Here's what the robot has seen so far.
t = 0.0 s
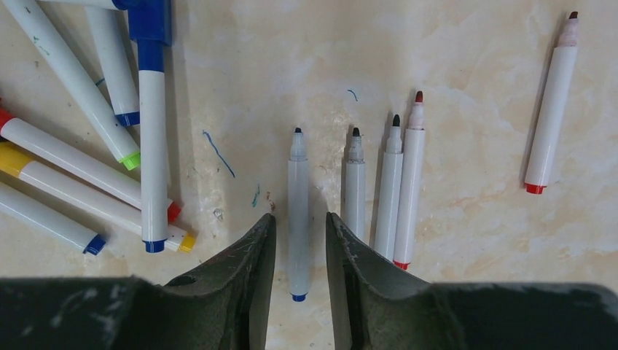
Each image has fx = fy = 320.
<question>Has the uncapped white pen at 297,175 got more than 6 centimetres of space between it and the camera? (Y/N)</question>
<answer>Y</answer>
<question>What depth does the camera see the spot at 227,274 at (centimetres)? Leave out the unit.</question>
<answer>7.7</answer>
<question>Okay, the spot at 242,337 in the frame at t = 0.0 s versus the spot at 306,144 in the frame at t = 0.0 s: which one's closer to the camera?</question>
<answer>spot at 242,337 in the frame at t = 0.0 s</answer>
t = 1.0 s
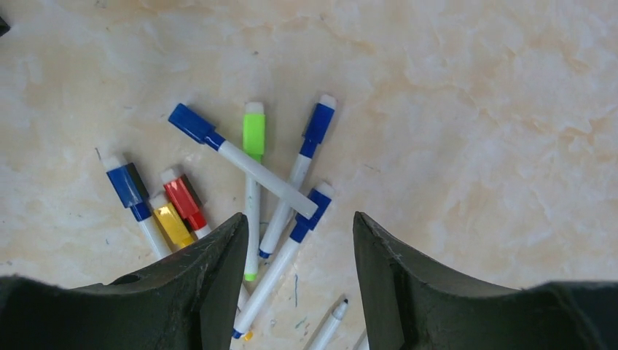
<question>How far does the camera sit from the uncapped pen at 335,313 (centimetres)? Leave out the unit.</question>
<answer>22.3</answer>
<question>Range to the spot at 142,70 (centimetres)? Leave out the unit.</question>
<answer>18.1</answer>
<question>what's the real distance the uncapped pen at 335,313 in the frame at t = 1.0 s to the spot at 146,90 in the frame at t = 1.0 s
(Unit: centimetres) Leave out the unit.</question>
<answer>19.1</answer>
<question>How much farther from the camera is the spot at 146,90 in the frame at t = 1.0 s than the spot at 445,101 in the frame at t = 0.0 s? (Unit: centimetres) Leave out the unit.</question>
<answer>3.4</answer>
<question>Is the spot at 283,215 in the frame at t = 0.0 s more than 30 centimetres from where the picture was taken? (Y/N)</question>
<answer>N</answer>
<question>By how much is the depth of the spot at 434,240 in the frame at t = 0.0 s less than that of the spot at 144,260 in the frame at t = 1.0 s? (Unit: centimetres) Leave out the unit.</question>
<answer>3.3</answer>
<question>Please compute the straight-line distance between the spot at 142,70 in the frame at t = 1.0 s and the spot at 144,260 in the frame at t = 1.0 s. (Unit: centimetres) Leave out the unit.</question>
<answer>11.7</answer>
